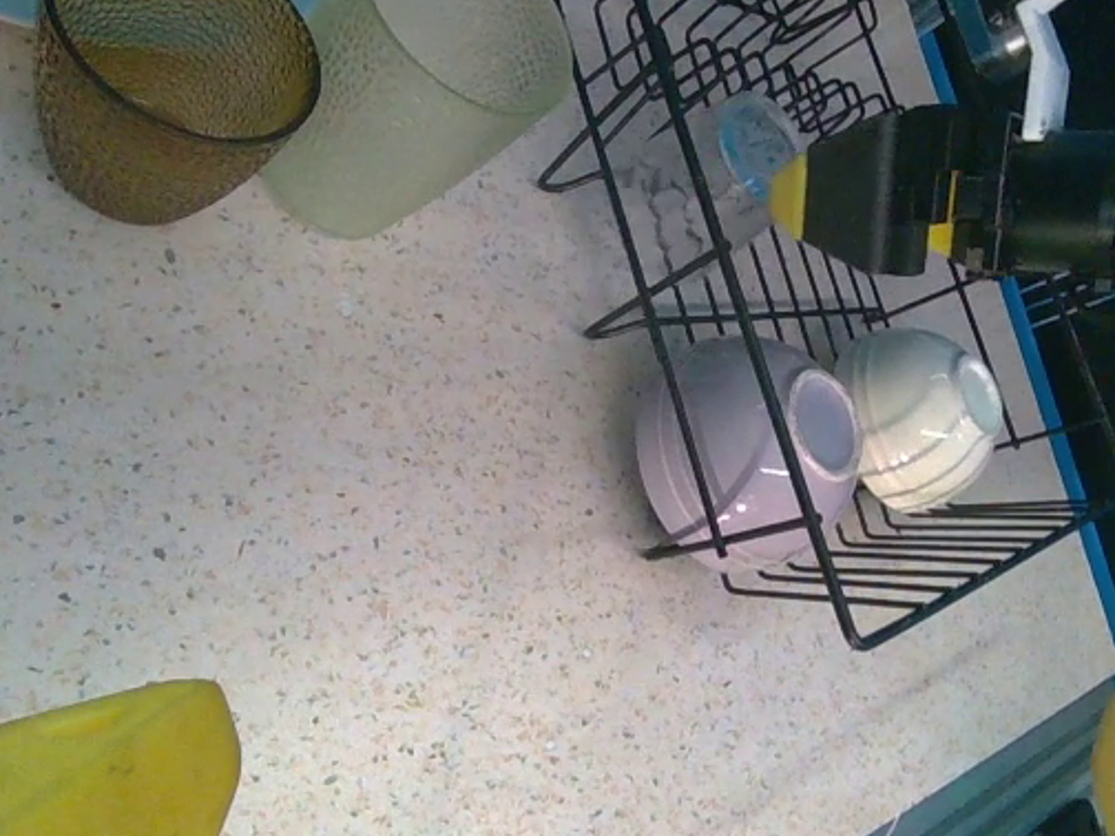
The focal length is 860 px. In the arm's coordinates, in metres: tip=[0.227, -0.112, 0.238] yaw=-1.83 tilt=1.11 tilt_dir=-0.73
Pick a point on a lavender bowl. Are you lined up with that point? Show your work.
Lavender bowl: pixel (726, 452)
Where the gripper would land if lowered vertically: (129, 787)
Offset right in the image ≈ 0.179 m
Offset up in the image ≈ 0.136 m
Image right, in the arm's axes = (cos(yaw), sin(yaw)) = (cos(-1.83), sin(-1.83)) = (-0.256, -0.967)
Image up, in the arm's axes = (-sin(yaw), cos(yaw)) = (0.967, -0.256)
Move = offset right · image right + offset up · image up = 0.179 · (-0.256, -0.967) + 0.136 · (0.967, -0.256) = (0.086, -0.208) m
New position = tip + move = (0.227, -0.112) + (0.086, -0.208) = (0.313, -0.320) m
Distance to move = √(0.086² + (-0.208)²) = 0.225 m
Lined up (within 0.02 m)? 0.225 ≥ 0.02, so no
